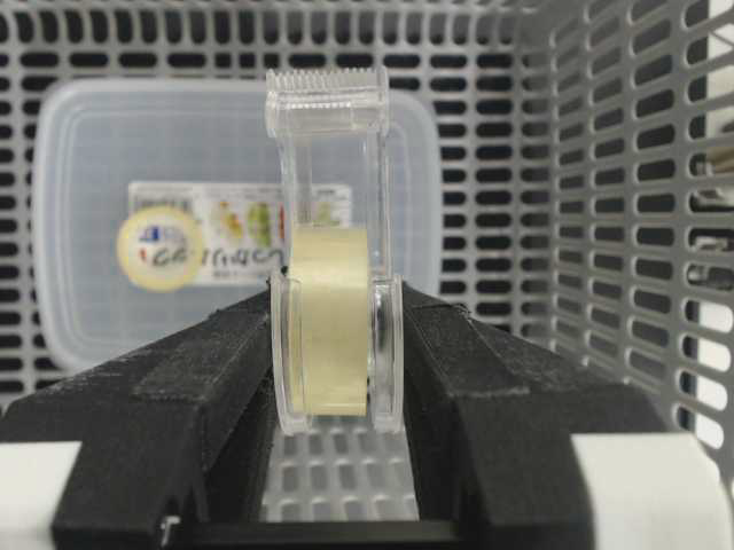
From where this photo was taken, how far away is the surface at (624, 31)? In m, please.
The depth is 0.372 metres.
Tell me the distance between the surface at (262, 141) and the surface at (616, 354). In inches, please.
roughly 8.8 inches
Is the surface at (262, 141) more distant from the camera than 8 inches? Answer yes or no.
Yes
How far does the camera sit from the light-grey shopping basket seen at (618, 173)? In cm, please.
The camera is 41.7 centimetres from the light-grey shopping basket seen at (618, 173).
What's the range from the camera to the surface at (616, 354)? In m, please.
About 0.401 metres.
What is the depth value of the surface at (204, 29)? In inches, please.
I'd estimate 17.7 inches.
